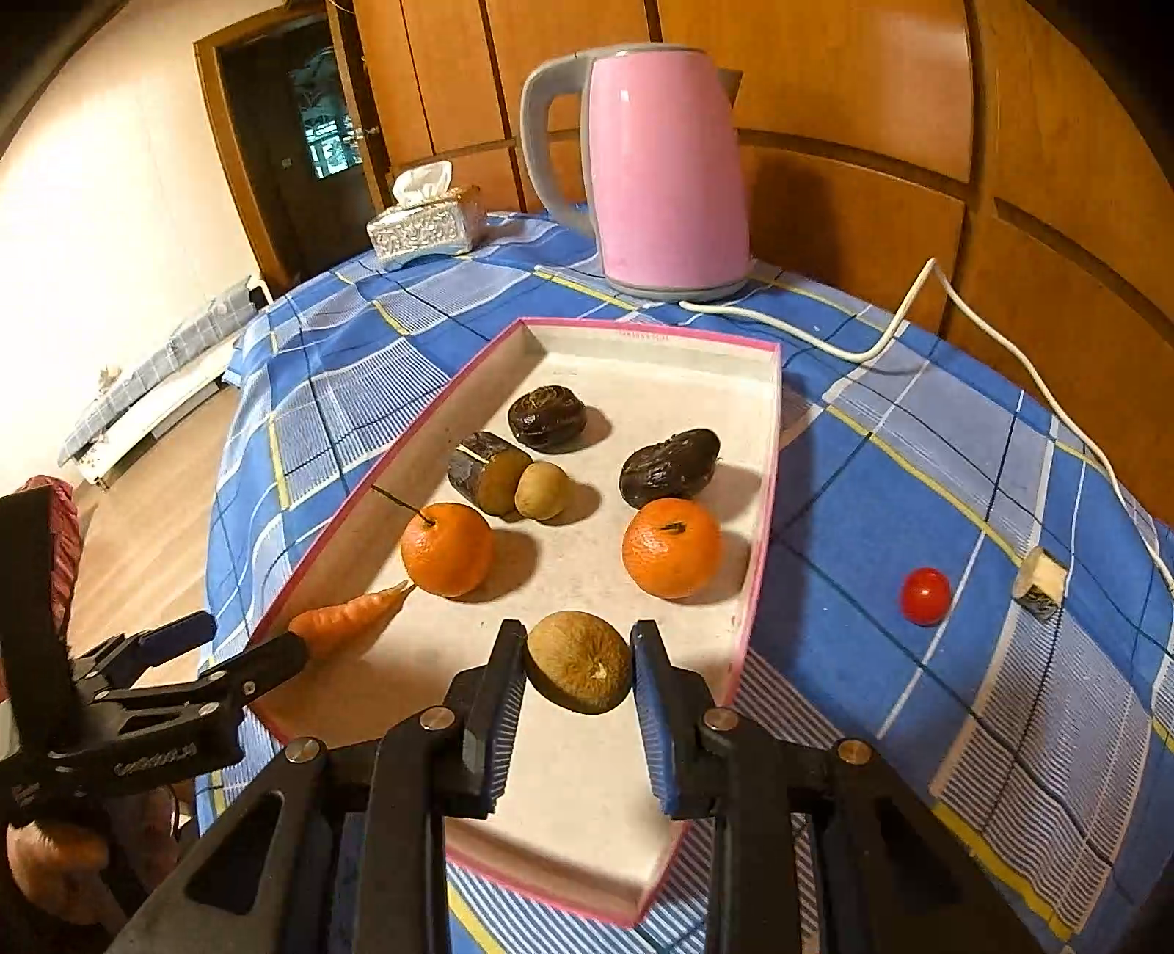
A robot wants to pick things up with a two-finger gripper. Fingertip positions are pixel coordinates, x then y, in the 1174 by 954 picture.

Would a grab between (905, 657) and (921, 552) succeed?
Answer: Yes

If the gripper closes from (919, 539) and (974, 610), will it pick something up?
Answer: No

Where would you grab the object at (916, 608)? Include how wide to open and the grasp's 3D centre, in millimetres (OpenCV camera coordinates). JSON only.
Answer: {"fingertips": [[889, 564], [947, 641]], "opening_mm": 49, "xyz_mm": [158, 41, 163]}

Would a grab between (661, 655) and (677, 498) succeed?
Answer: Yes

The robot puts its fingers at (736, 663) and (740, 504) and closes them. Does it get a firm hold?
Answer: No

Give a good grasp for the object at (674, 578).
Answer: [[583, 609], [720, 512]]

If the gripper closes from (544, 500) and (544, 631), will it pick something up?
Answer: No

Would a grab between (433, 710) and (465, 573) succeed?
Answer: No

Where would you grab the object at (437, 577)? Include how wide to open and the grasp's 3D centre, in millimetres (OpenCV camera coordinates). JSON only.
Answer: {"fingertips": [[396, 599], [514, 528]], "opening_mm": 63, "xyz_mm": [-55, 22, 196]}

